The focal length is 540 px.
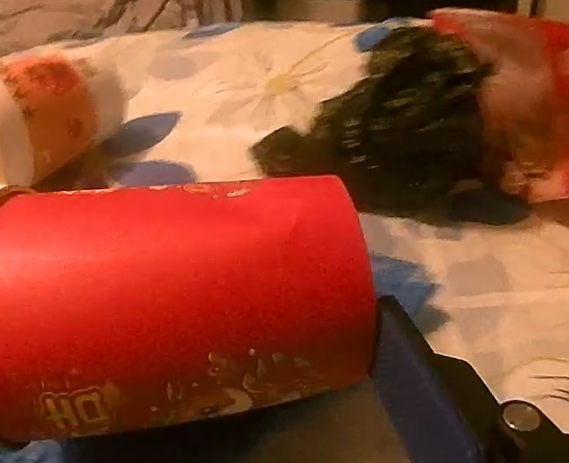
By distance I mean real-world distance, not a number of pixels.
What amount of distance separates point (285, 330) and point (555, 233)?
0.153m

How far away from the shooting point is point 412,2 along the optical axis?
1413mm

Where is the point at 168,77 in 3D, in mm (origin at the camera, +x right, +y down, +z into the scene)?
(-72, -97, 325)

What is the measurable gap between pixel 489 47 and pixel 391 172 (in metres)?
0.062

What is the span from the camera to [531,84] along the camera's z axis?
188 millimetres

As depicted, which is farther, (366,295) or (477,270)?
(477,270)

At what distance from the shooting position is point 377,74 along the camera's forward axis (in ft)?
0.671

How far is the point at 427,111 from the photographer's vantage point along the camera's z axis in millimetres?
190

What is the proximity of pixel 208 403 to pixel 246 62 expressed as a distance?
260 mm

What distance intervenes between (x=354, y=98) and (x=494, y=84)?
0.058 metres

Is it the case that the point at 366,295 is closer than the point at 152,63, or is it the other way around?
the point at 366,295

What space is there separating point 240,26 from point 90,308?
1.065 feet

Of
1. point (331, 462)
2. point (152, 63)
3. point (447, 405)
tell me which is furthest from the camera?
point (152, 63)

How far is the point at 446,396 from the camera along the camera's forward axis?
83mm

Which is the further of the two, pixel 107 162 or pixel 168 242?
pixel 107 162

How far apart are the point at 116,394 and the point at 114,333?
13 millimetres

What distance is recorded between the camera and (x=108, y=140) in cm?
28.0

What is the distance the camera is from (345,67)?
31.3 cm

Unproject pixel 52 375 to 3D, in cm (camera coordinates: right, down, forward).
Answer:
(-4.2, 2.8, 9.3)

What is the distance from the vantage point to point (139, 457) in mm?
134

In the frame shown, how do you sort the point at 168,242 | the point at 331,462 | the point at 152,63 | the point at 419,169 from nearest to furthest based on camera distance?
the point at 168,242, the point at 331,462, the point at 419,169, the point at 152,63

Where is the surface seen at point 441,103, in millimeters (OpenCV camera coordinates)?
(58, -44, 187)

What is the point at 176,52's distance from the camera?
34.9cm
